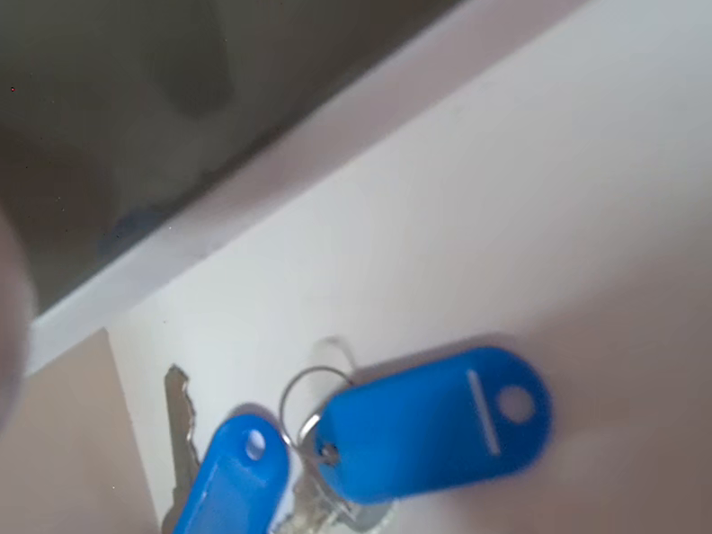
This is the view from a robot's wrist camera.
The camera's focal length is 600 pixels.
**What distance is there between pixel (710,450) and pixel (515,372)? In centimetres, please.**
~2.9 centimetres.

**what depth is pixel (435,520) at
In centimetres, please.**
~11.5 centimetres.

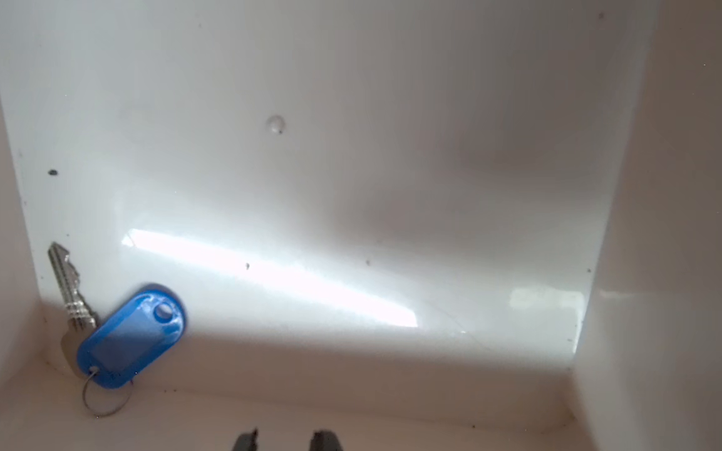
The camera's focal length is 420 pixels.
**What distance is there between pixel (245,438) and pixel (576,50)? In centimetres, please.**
~18.1 centimetres.

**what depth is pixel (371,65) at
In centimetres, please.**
~18.3 centimetres.

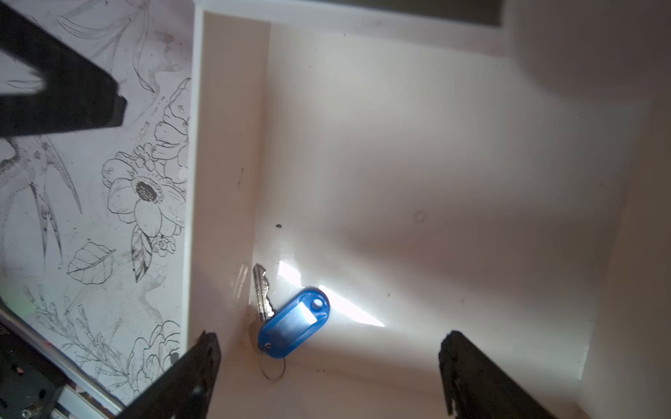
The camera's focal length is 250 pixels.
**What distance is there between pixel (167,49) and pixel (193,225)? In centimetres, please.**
~21.4 centimetres.

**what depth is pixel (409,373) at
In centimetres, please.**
~14.5 centimetres.

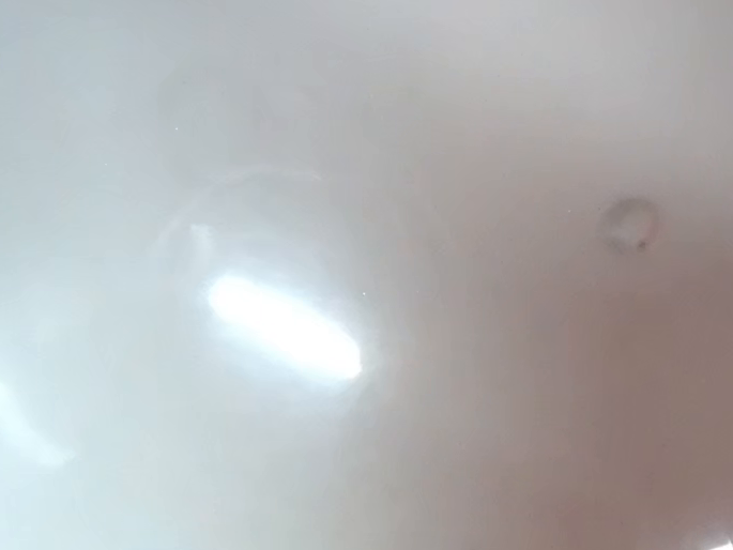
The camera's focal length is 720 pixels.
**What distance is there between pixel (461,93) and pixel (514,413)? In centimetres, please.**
~3.5 centimetres.

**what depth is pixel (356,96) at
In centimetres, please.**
~8.1 centimetres.

